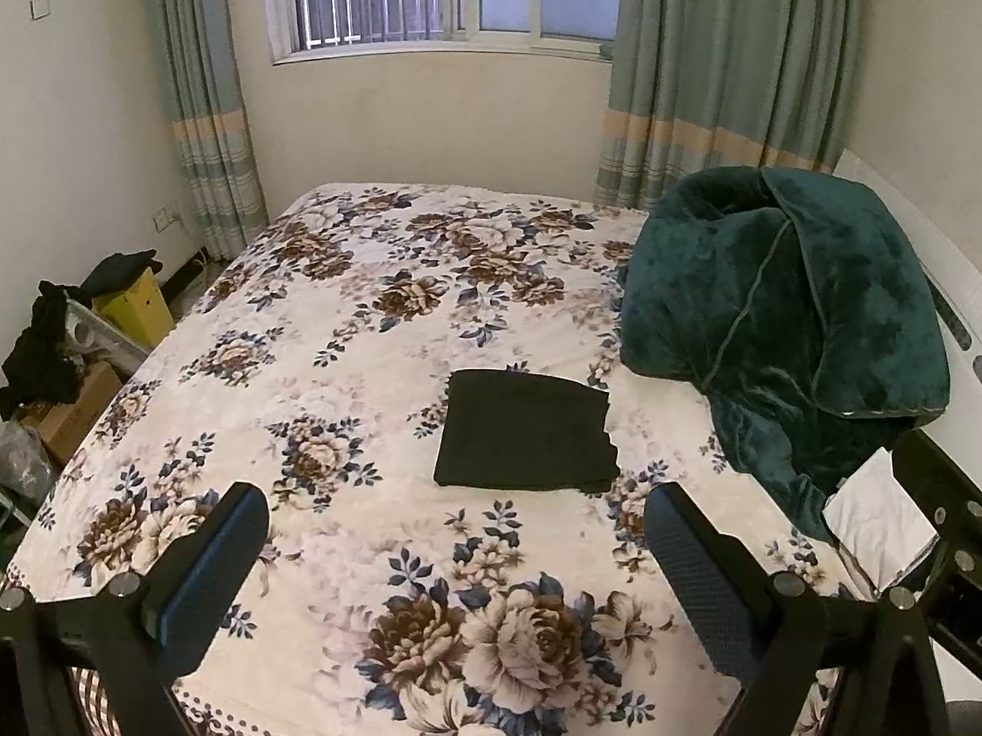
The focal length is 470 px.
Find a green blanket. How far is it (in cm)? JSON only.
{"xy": [782, 321], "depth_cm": 80.0}
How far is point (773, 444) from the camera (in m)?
0.74
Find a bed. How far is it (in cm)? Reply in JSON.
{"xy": [373, 592], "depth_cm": 61.6}
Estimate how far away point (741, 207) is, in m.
0.97
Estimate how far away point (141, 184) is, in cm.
167.7
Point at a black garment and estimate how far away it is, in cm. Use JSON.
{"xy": [525, 431], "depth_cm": 83.4}
